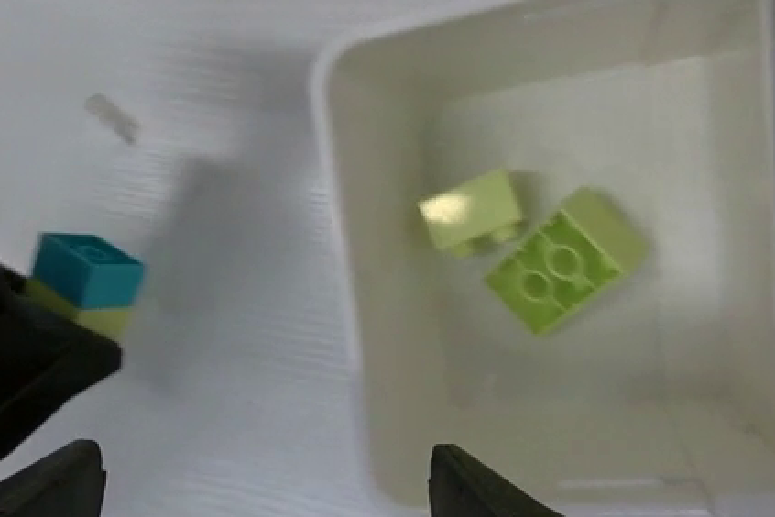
In the camera's view, would moving the gripper a little to the right bring it sideways nearer to the cyan lego at pixel <85, 270>?
Answer: no
If the photo were flipped vertically, which side would the white plastic tray at pixel <697, 393> be on, right or left?
Answer: right
